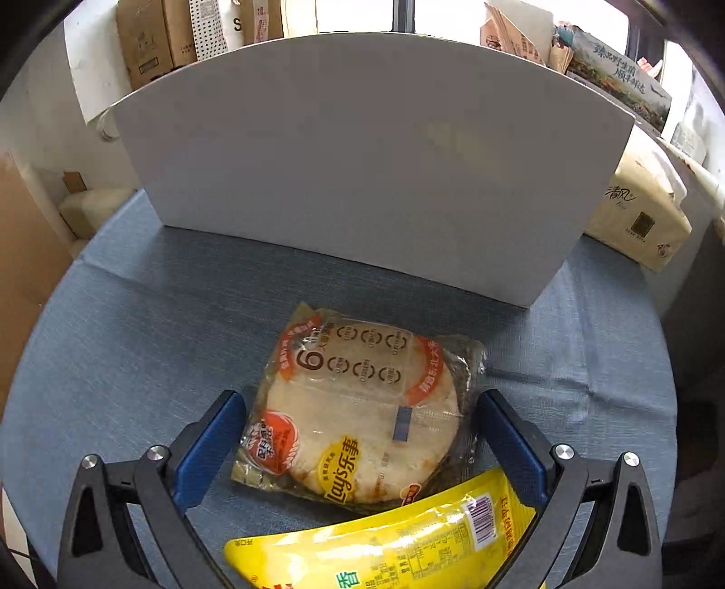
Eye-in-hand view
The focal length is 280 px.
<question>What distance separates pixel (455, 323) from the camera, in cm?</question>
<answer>It's roughly 13.4 cm from the lens.</answer>
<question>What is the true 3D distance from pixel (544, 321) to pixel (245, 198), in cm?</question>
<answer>It's about 18.2 cm.</answer>
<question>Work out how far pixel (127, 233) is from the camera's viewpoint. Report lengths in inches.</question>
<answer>I'd estimate 7.4 in.</answer>
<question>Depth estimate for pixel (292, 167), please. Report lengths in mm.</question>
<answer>112 mm.</answer>
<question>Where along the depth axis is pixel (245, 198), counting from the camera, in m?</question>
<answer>Around 0.136 m.</answer>
